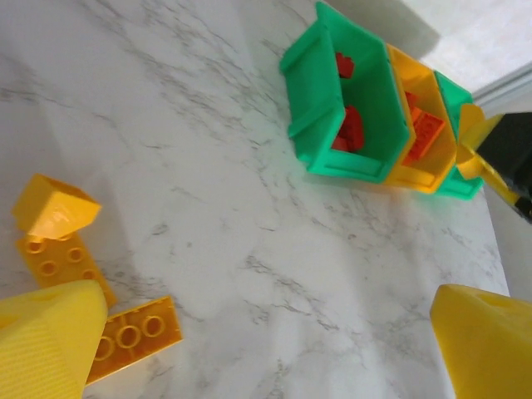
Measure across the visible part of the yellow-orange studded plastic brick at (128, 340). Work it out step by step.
Physical span ≈ 3.2 cm
Edge pixels: (116, 314), (138, 360)
Apparent span = √((138 − 116)² + (360 − 314)²) = 51 px
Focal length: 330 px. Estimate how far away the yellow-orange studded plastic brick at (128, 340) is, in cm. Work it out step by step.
Distance = focal length × physical span ÷ apparent span = 330 × 3.2 ÷ 51 = 20.7 cm
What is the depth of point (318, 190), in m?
0.374
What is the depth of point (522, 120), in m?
0.240
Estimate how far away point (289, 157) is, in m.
0.364
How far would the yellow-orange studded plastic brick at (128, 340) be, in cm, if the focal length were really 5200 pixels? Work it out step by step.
Distance = focal length × physical span ÷ apparent span = 5200 × 3.2 ÷ 51 = 326.3 cm
